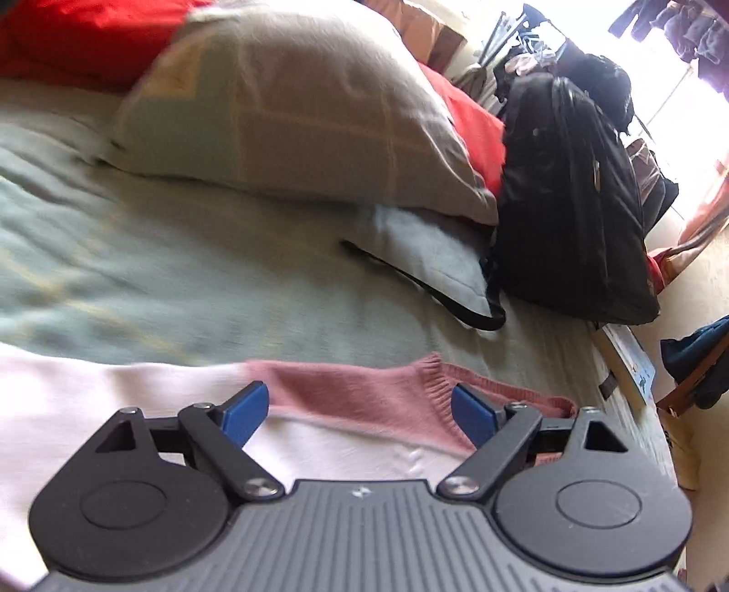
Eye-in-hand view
<question>Find the distance between the spot at (202, 320) and the camera. A rough figure will do.</question>
<answer>About 8 inches</answer>
<question>Looking at this photo, what's the depth of the spot at (491, 64)? A rough figure will do.</question>
<answer>About 50 inches</answer>
<question>The spot at (403, 223) — depth? A rough figure will do.</question>
<answer>About 16 inches</answer>
<question>Let me know the depth of the spot at (504, 308). A rough figure will do.</question>
<answer>About 16 inches</answer>
<question>What distance is there between the spot at (403, 223) and the spot at (576, 234)? A rough figure will do.</question>
<answer>About 8 inches</answer>
<question>How far back from the lens is the spot at (576, 234)? A rough figure will do.</question>
<answer>About 13 inches</answer>
